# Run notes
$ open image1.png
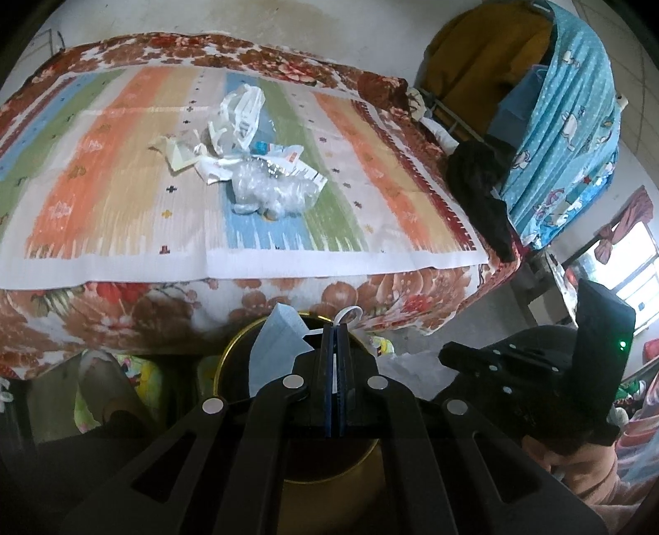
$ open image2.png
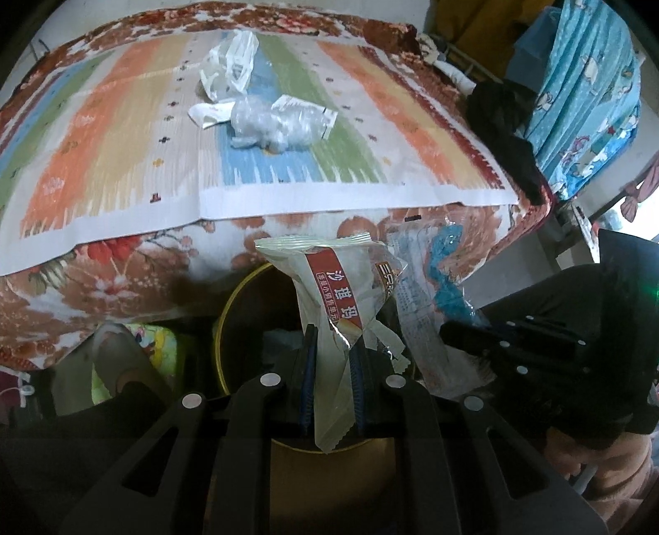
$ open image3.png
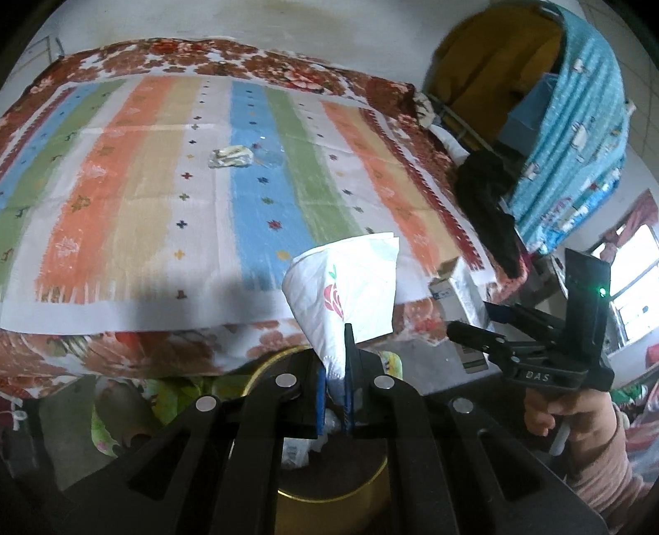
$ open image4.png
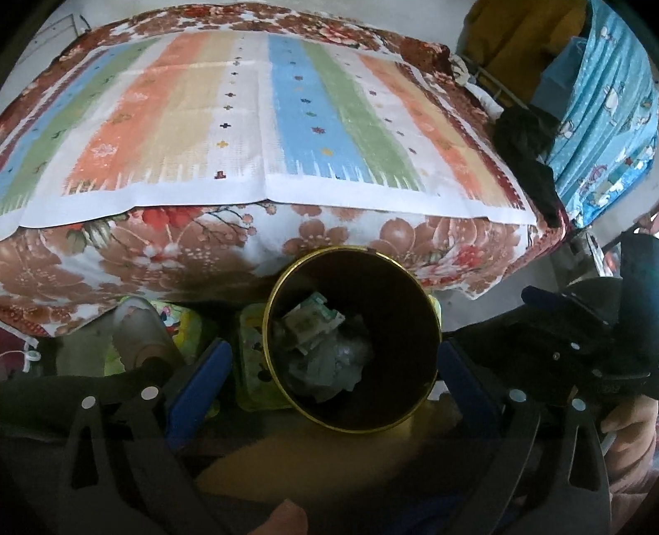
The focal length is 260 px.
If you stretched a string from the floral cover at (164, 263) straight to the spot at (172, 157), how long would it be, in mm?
133
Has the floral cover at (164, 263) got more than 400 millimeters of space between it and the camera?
Nope
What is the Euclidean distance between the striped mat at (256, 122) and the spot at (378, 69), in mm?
659
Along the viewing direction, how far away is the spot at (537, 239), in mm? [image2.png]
1856
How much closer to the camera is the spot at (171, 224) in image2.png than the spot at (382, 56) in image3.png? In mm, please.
777
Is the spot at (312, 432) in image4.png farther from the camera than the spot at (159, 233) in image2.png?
Yep
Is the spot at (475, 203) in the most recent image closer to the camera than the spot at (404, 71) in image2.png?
Yep
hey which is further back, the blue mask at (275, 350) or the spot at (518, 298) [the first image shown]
spot at (518, 298)
